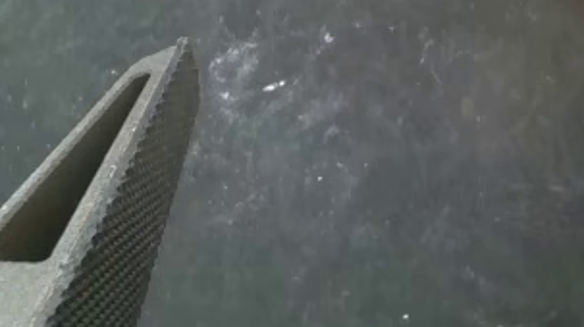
Say which is more distant from the camera: pixel x=29, y=289 or pixel x=463, y=91.
Looking at pixel x=29, y=289 and pixel x=463, y=91, the one further back is pixel x=463, y=91.

Say which is more distant from the camera: pixel x=205, y=310 or pixel x=459, y=274.
Looking at pixel x=205, y=310 and pixel x=459, y=274, the one further back is pixel x=205, y=310.

How far does pixel x=238, y=183 lie from the point of view of this shot?
In this image, the depth of pixel x=238, y=183 is roughly 309 millimetres.

